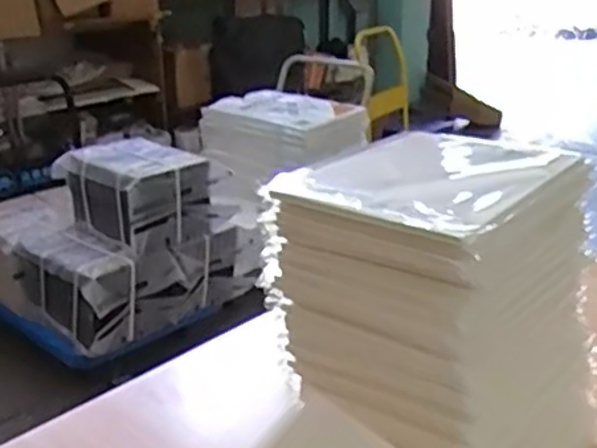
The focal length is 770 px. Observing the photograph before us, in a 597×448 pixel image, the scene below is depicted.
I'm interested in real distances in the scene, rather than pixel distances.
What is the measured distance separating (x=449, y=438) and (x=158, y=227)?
1.642 m

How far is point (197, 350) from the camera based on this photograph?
105.9 centimetres

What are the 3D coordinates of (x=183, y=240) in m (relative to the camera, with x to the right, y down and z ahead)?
(-0.336, 0.049, 2.249)

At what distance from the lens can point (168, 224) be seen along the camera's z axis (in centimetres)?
218.3

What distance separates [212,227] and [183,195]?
0.174m

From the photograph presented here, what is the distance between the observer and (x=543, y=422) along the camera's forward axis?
69.5 cm

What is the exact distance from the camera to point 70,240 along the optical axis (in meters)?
2.275

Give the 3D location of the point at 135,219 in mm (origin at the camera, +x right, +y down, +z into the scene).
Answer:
(-441, -12, 2098)

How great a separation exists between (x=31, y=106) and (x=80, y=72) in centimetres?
26.0

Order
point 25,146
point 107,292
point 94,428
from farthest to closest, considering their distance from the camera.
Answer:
point 25,146 → point 107,292 → point 94,428

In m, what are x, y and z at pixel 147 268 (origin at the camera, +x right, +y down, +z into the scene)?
(-0.432, 0.128, 2.211)

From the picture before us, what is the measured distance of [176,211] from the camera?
2.183 metres

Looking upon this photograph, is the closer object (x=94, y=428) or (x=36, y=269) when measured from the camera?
(x=94, y=428)

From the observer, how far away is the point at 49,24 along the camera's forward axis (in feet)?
8.017

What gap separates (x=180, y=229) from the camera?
2226mm

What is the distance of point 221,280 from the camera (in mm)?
2428

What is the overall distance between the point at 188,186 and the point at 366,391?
61.31 inches

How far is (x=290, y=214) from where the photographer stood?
0.651 m

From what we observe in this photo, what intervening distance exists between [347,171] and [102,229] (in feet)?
5.325

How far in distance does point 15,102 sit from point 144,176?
27.77 inches

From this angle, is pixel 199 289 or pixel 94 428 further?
pixel 199 289

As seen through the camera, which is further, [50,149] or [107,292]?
[50,149]

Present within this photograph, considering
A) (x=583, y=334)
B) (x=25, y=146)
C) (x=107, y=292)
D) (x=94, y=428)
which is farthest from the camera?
(x=25, y=146)
